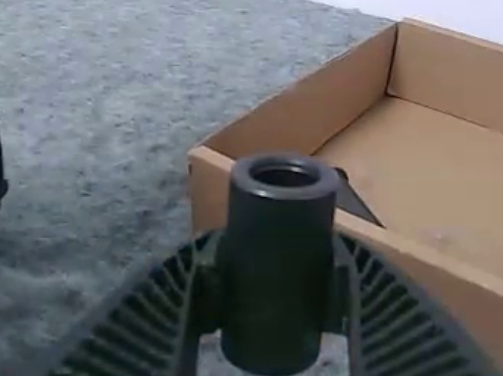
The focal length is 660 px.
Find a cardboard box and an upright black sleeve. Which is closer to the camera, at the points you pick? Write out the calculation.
Cardboard box: at (272, 124), depth ≈ 24.6 cm
Upright black sleeve: at (277, 257), depth ≈ 10.4 cm
Compare the depths: 10.4 < 24.6
Closer to the camera: upright black sleeve
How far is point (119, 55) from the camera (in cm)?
36.7
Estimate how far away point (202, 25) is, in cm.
41.7
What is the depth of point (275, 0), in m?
0.475
